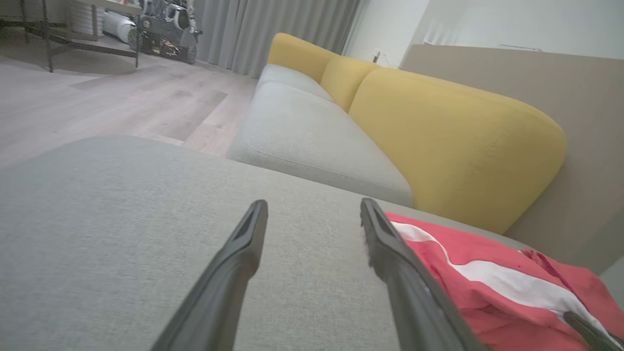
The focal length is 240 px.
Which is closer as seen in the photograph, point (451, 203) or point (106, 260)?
point (106, 260)

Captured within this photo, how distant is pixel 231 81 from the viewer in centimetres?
275.5

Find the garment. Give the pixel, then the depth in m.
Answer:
(487, 283), 0.248 m

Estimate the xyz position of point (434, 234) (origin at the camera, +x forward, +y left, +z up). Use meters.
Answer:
(0.326, -0.168, -0.066)

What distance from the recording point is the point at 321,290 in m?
0.241

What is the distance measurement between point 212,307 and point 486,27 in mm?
2011

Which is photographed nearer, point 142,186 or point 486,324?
point 486,324

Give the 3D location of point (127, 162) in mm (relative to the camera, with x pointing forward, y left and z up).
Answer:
(325, 255, 34)

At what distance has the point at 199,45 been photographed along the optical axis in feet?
10.337

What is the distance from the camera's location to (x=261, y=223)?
9.5cm

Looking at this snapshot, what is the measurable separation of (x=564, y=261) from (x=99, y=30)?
3890 mm

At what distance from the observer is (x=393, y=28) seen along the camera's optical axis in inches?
77.82

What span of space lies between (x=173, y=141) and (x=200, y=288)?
1265 mm

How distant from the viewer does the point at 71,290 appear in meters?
0.169

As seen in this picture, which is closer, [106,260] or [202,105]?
[106,260]

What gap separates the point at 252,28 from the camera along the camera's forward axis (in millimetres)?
3150

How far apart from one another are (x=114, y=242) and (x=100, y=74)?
1993 mm

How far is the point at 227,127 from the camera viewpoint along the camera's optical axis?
59.43 inches
